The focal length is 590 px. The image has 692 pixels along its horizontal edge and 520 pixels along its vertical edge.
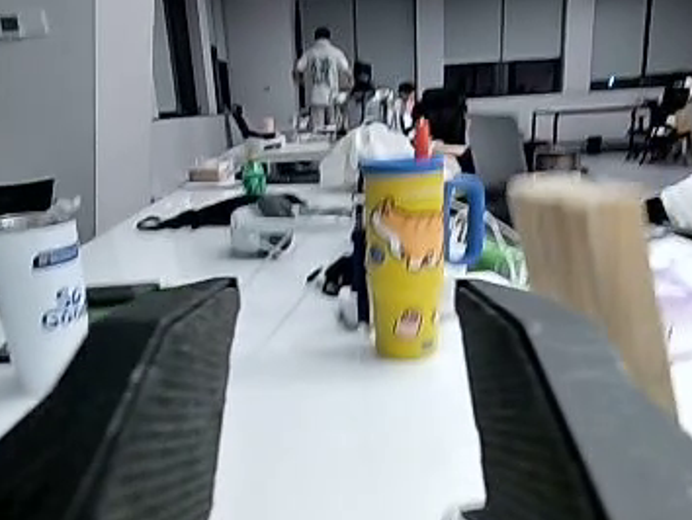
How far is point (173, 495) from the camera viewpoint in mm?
71

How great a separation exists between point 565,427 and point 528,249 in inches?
6.22

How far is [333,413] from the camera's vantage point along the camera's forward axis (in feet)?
1.70

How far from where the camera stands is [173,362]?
72mm

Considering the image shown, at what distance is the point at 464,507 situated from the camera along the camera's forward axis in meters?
0.39

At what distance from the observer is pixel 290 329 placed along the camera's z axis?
2.386 feet

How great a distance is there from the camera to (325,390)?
563 millimetres

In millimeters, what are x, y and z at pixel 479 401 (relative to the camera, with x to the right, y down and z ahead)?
(20, 21, 88)

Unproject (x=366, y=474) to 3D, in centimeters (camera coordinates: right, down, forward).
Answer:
(1.5, 15.5, 43.0)

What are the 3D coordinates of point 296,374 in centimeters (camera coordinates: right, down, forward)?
(-5.1, 11.6, 60.0)

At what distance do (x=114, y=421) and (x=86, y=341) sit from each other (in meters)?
0.01

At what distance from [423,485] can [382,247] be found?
25.0cm

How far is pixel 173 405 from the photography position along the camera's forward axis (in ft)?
0.24

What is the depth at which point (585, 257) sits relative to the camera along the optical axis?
0.18 metres

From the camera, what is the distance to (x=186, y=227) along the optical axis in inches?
53.91
